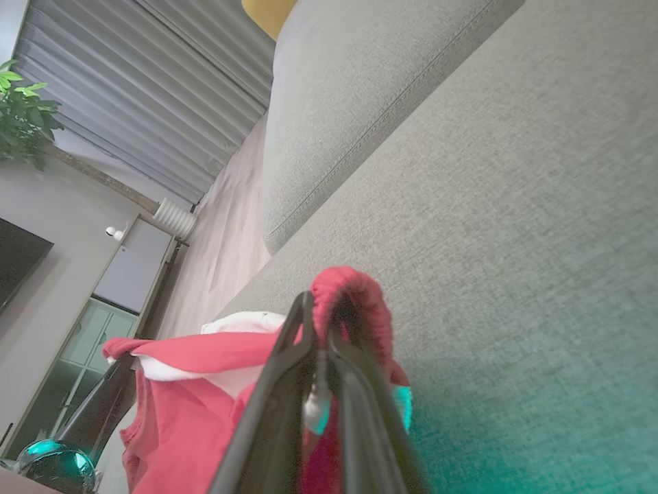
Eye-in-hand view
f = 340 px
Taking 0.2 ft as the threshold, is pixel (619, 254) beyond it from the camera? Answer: Yes
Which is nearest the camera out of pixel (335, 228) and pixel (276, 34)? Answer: Pixel (335, 228)
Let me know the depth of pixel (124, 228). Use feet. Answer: 9.8 ft
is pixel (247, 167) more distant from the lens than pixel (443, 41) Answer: Yes
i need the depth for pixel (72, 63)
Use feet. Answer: 10.0 ft
